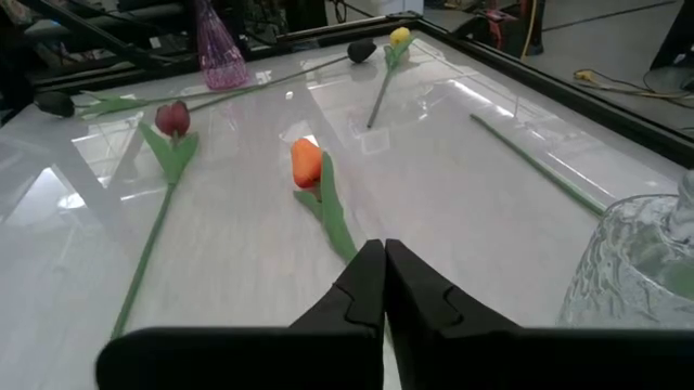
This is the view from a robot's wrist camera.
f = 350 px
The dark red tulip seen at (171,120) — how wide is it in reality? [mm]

~39 mm

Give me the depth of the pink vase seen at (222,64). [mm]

~555 mm

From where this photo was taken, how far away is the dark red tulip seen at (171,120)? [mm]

~427 mm

